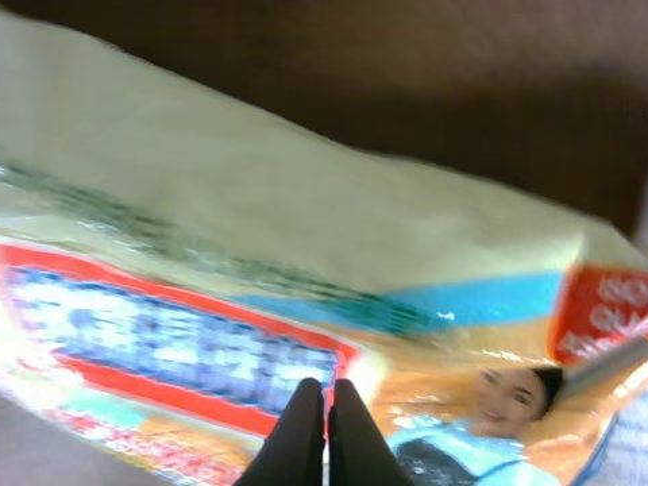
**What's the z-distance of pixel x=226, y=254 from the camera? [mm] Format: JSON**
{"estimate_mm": 98}

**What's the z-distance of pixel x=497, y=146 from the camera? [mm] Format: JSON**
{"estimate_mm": 100}

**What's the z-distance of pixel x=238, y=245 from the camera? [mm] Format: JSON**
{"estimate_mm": 97}

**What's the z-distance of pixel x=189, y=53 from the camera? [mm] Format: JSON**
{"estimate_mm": 109}

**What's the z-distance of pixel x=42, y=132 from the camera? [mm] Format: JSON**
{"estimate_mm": 100}

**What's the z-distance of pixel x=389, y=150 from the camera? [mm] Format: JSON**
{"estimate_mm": 106}

